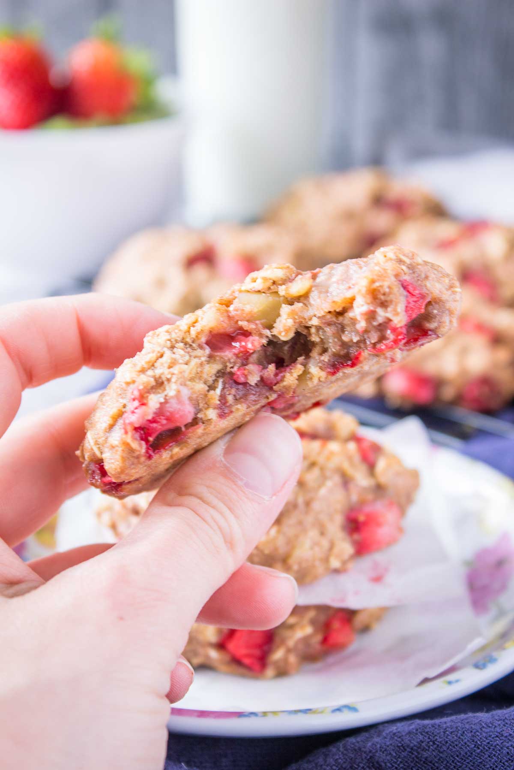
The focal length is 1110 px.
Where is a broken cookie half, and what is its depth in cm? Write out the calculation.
Location: (261, 359)
Opposite edges: (79, 452), (443, 270)
Size in the image = sqrt((443 - 79)^2 + (452 - 270)^2) = 407 px
Real size: about 7.2 cm
Distance from the camera = focal length * real size / size in the image = 1110 * 7.2 / 407 = 19.6 cm
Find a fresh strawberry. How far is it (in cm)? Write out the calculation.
Location: (99, 81)
Opposite edges: (91, 38), (107, 118)
Size in the image = sqrt((107 - 91)^2 + (118 - 38)^2) = 82 px
Real size: about 3.5 cm
Distance from the camera = focal length * real size / size in the image = 1110 * 3.5 / 82 = 47.4 cm
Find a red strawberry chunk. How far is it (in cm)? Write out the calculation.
Location: (158, 415)
Opposite edges: (123, 423), (193, 407)
Size in the image = sqrt((193 - 123)^2 + (423 - 407)^2) = 72 px
Real size: about 1.2 cm
Distance from the camera = focal length * real size / size in the image = 1110 * 1.2 / 72 = 18.5 cm
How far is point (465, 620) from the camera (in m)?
0.249
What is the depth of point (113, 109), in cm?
48.8
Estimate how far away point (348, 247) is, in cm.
48.1
